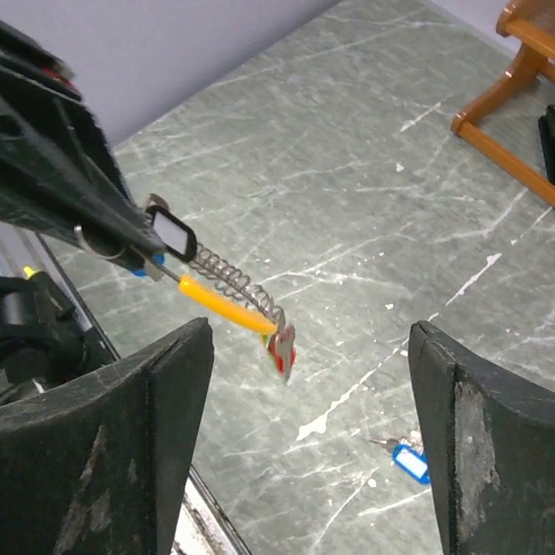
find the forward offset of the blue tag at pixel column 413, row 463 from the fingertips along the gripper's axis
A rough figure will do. The blue tag at pixel column 413, row 463: 0.06 metres.
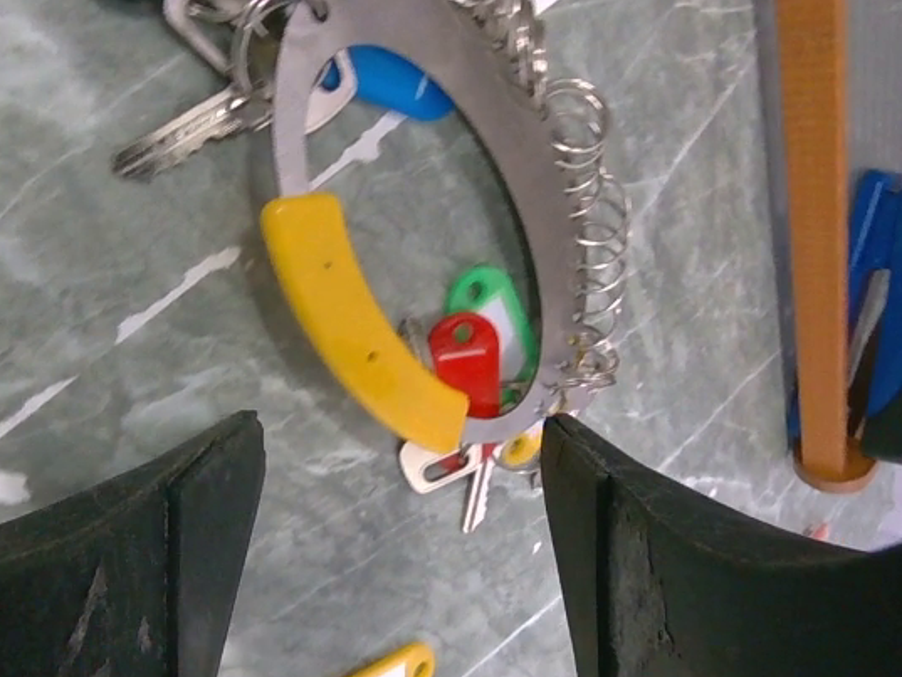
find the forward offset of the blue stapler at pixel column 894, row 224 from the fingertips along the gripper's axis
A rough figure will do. The blue stapler at pixel column 894, row 224: 0.18 metres.
